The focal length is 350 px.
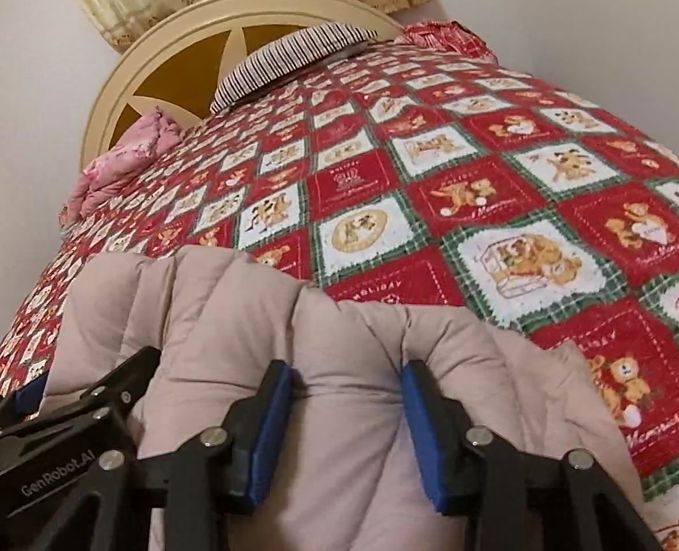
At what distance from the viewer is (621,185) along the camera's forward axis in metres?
0.19

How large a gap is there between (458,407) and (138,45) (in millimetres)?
1705

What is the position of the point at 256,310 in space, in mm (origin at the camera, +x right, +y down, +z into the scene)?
(-31, 13, 127)

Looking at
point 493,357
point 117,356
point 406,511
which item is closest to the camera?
point 406,511

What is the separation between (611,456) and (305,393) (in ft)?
0.34

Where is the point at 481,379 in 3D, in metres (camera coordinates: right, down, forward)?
(0.044, 0.032, 0.098)

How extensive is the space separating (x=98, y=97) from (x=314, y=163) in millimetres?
1505

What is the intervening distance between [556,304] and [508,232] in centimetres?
6.4

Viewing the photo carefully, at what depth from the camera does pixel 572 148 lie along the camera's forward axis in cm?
24.8

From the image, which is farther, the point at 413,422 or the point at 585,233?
the point at 585,233

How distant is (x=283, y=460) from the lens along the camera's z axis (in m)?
0.08

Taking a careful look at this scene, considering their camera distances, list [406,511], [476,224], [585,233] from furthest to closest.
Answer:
[476,224]
[585,233]
[406,511]

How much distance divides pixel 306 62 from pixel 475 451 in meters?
1.19

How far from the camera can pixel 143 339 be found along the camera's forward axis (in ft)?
0.48

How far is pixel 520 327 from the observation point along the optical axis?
0.16m

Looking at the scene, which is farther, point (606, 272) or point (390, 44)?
point (390, 44)

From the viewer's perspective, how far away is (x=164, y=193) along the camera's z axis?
0.67 m

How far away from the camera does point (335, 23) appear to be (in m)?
0.96

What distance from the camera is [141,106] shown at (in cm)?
126.2

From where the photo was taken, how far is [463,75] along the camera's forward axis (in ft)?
1.67

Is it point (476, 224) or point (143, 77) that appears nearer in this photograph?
point (476, 224)

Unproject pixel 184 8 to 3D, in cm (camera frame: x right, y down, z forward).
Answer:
(-65.0, -111.9, 103.5)

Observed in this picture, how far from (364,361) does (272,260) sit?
197 mm
